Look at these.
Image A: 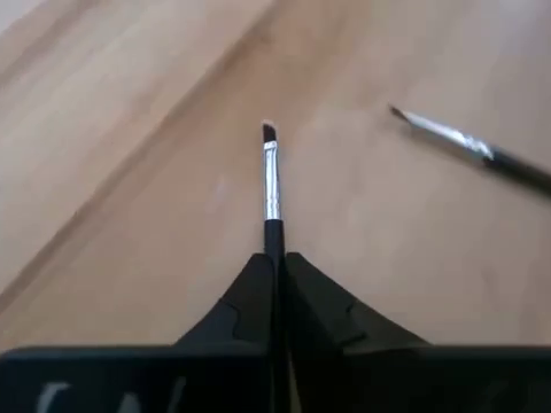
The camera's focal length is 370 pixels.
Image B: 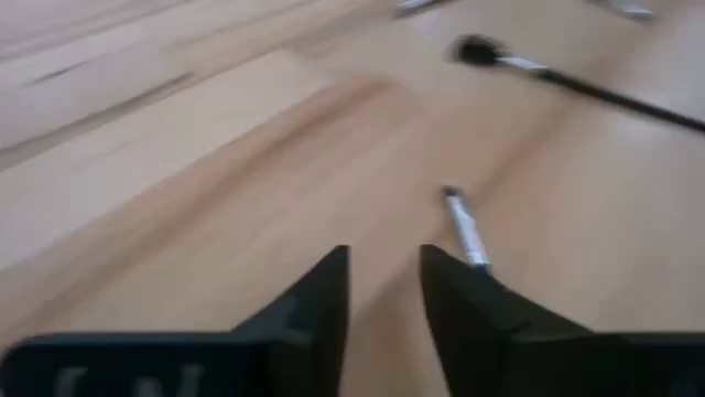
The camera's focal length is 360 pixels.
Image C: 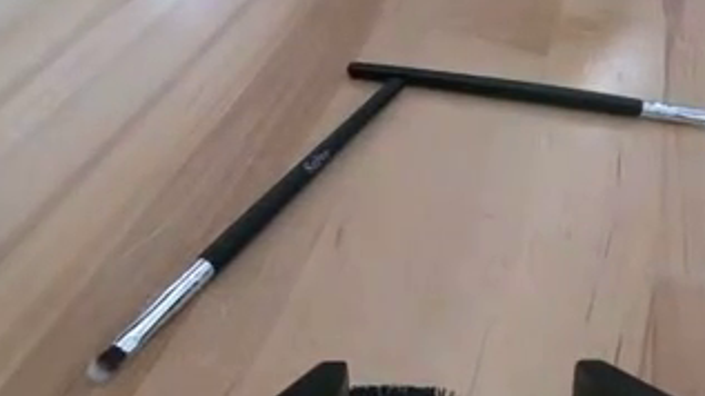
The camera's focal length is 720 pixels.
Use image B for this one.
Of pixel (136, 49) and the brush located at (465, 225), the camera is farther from pixel (136, 49).
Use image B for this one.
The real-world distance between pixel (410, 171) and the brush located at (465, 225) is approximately 4 cm.
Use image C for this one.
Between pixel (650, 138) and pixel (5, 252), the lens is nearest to pixel (5, 252).
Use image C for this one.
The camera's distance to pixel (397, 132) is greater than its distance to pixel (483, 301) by 5 cm.
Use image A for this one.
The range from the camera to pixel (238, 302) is 7 cm.
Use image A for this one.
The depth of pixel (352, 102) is 13 cm.
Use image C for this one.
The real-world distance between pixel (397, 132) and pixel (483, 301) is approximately 7 cm.
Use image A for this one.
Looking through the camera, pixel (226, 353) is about 3 cm away.
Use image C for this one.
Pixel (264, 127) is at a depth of 23 cm.
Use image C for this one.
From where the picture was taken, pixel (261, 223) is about 20 cm away.
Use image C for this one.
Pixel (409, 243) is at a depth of 20 cm.
